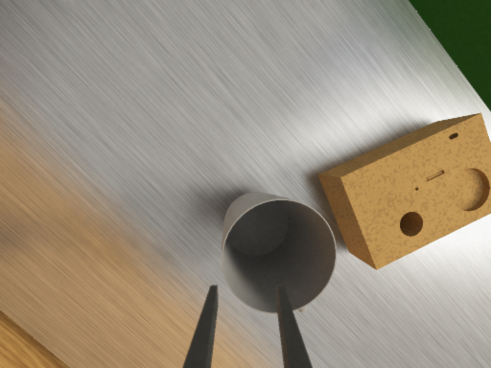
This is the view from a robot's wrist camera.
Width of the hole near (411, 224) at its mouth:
1.1 in
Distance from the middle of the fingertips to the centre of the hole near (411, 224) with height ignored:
8.3 in
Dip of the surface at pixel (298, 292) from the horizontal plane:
87 deg
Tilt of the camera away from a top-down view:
8 deg
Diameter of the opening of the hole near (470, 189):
2.0 in
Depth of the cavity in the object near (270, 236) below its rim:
5.0 in
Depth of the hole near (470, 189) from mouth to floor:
0.3 in
